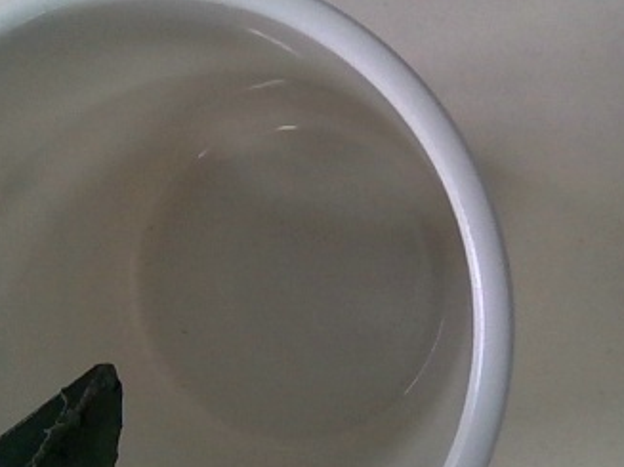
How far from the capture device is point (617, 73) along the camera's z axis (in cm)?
17.0

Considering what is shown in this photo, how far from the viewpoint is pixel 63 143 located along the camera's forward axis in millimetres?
136

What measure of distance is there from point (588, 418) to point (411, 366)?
1.66 inches

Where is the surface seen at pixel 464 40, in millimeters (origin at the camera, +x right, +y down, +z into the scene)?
(36, -46, 177)

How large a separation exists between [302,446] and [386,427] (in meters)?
0.020

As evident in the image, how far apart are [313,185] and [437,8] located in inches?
2.03

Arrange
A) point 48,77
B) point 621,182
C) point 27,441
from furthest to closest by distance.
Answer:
point 621,182 > point 48,77 > point 27,441

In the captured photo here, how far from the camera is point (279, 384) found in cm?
18.2

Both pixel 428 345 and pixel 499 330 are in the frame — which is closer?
pixel 499 330

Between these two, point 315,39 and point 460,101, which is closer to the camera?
point 315,39

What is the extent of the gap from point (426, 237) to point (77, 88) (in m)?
0.086

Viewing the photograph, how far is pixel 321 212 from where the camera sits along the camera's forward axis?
0.595ft

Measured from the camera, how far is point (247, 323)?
0.603 ft

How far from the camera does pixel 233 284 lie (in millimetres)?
185

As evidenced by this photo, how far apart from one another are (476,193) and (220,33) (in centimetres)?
4.7

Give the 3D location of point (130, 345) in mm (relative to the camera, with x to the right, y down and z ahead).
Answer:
(-41, 26, 179)

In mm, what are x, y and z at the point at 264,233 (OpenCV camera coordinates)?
(-11, 0, 184)

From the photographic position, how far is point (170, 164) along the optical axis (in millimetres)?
182

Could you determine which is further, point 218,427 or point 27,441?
point 218,427

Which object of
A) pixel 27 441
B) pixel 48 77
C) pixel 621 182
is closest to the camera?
pixel 27 441

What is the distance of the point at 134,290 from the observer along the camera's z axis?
184 millimetres

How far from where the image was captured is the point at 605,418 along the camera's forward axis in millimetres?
168

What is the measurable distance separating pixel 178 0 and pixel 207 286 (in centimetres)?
9.6
